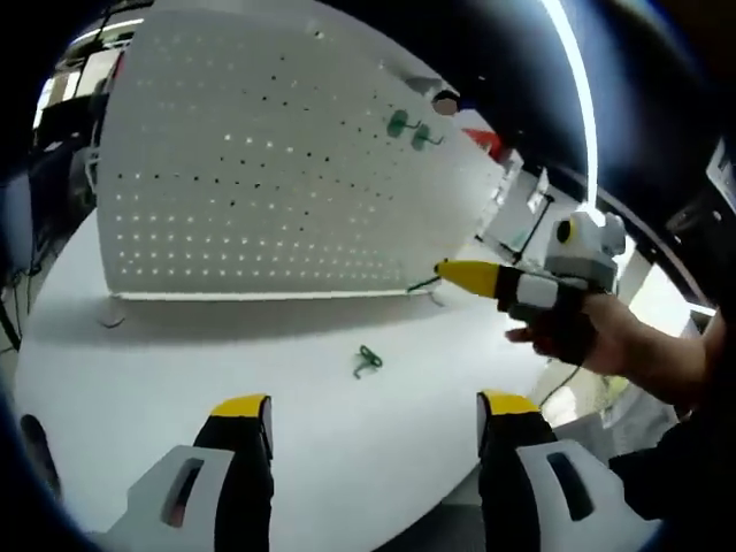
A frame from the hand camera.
### Can you tell if pixel x=416, y=275 is closer to the camera than pixel x=361, y=110? (Y/N)
N.

### Is pixel x=567, y=281 more in the foreground than pixel x=484, y=117? (Y/N)
Y.

### Find the depth of pixel x=274, y=411.
229 mm.

### Could you estimate how far pixel x=359, y=464 is from the camera?
216 mm.

### What is the distance between the camera and pixel x=384, y=326?
449 mm.

